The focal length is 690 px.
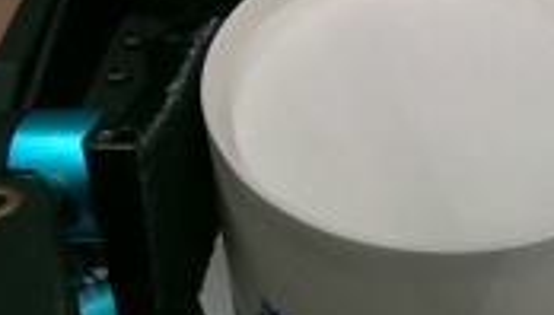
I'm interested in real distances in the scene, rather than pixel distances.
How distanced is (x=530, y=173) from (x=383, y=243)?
0.71 inches

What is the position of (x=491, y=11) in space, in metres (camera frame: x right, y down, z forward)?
(0.028, -0.019, 0.086)

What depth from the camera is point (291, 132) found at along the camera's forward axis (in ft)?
0.26

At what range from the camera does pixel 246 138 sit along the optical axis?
79mm

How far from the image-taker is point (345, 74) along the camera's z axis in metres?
0.08

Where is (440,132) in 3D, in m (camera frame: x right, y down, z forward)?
(0.019, -0.003, 0.076)

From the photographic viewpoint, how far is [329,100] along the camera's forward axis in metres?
0.08

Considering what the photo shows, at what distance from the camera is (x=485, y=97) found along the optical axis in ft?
0.26

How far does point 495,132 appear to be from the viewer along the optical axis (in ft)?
0.24

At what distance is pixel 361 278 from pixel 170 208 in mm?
24

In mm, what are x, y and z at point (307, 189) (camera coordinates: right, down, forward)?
(3, 3, 74)

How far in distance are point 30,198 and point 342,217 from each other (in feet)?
0.10

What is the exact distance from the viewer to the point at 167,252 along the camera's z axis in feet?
0.27

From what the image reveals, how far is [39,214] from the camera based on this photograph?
0.07m

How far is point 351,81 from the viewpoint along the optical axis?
0.272ft

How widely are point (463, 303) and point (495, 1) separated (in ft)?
0.13

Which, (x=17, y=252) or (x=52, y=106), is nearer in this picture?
(x=17, y=252)

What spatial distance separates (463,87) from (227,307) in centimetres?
18.6
